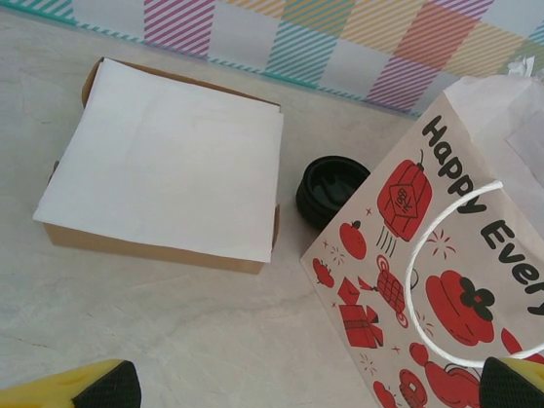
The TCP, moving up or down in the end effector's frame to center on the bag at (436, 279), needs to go 75 millimetres down.
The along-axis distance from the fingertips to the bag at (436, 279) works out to 161 millimetres.
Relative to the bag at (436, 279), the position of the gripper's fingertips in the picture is lower.
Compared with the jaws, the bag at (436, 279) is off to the right.
